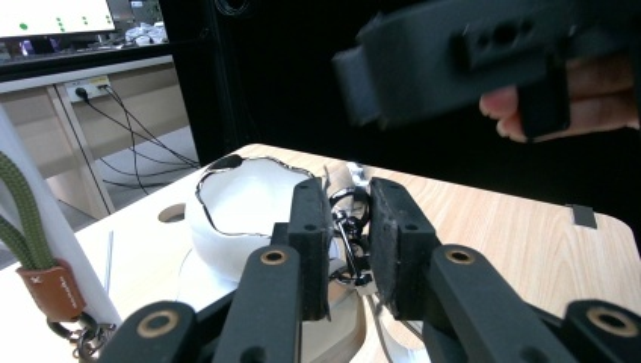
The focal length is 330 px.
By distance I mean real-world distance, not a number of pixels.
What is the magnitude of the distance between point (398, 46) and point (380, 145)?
1041 mm

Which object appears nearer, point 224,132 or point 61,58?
point 61,58

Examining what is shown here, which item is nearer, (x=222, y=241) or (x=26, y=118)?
(x=222, y=241)

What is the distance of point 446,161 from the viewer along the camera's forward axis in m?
0.97

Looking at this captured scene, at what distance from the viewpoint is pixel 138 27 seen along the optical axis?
66.92 inches

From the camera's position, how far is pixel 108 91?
4.485 feet

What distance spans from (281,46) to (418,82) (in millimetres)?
1185

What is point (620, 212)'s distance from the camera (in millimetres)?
772

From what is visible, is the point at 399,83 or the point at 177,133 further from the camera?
the point at 177,133

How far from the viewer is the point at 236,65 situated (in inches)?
52.18

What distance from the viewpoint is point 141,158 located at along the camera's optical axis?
1.89 m

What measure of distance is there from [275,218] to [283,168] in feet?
0.18

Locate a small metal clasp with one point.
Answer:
(345, 227)

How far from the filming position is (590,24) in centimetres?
8.8

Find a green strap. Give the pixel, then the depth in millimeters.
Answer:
(27, 223), 152 millimeters

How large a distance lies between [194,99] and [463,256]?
4.562 feet

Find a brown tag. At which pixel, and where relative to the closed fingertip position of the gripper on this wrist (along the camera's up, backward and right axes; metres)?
[53, 292], offset (-0.051, -0.054, -0.146)

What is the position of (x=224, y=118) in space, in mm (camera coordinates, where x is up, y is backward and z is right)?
(268, -1415, -407)

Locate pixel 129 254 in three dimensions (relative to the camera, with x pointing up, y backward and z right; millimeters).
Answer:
(-87, -381, -222)

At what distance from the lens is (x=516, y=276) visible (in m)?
0.32
